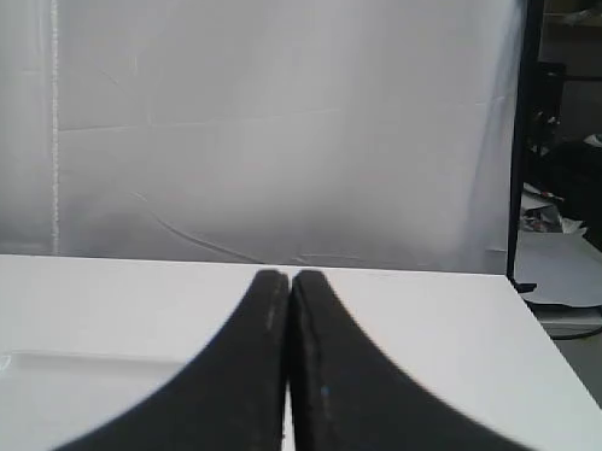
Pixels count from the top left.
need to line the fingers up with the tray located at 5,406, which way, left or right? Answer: left
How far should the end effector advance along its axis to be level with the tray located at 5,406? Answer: 280 millimetres along the approach axis.
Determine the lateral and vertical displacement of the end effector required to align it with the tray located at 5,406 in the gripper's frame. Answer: Move 214 millimetres to the left and 258 millimetres down.
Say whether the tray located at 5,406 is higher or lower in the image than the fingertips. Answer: The tray located at 5,406 is lower in the image.
